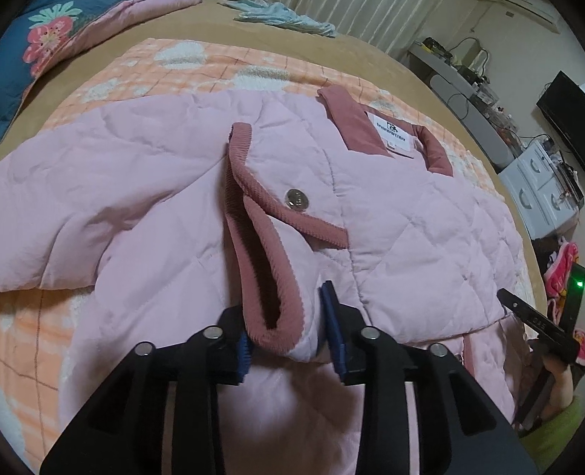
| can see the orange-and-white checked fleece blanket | True |
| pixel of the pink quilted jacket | x=145, y=190 |
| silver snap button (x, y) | x=297, y=200 |
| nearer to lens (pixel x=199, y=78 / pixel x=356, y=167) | pixel x=356, y=167 |
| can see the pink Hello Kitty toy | False |
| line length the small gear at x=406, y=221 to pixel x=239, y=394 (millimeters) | Not in view |
